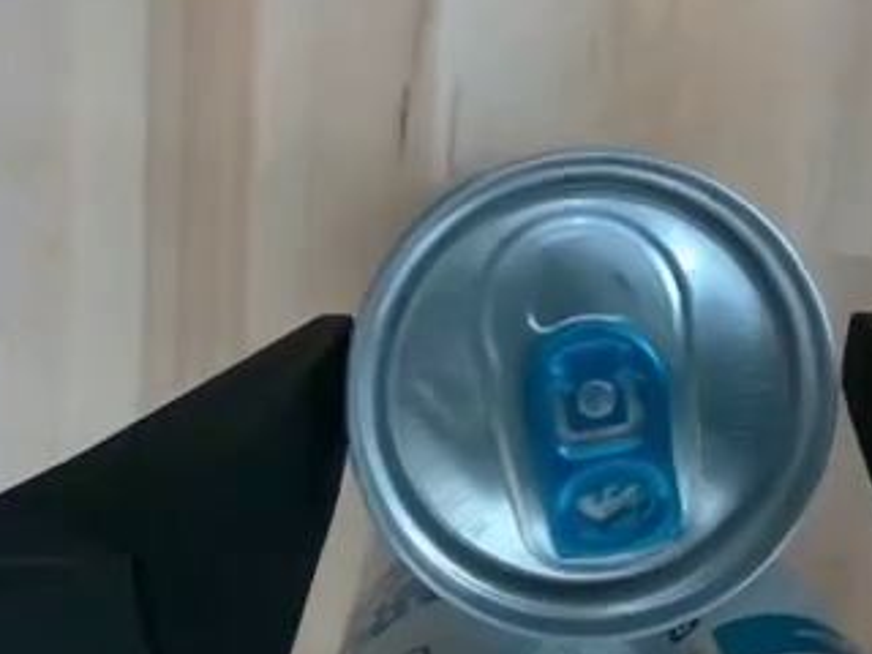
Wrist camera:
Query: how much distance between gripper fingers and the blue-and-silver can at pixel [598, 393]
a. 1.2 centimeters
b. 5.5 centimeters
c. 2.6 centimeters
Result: a. 1.2 centimeters
